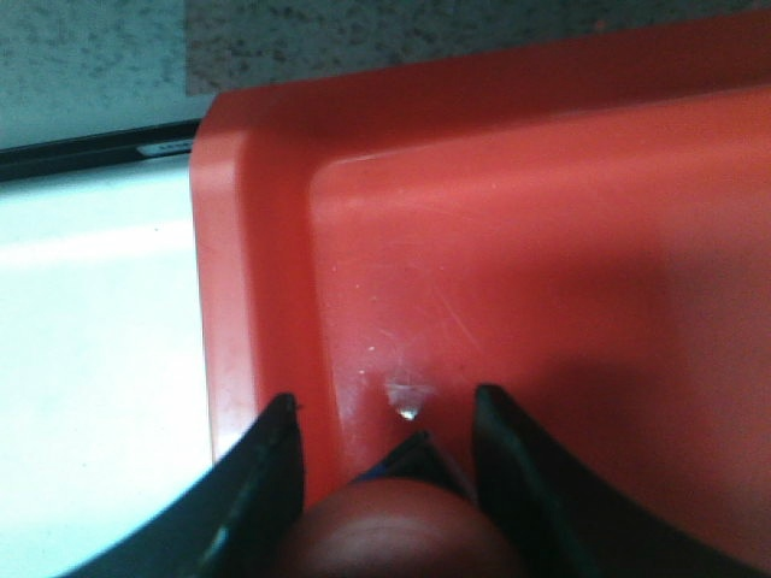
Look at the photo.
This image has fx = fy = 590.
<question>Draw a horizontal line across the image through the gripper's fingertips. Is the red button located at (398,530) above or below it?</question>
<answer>below</answer>
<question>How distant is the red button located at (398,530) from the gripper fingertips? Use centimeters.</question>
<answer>3</answer>
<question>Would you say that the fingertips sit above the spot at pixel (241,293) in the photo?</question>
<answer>no</answer>
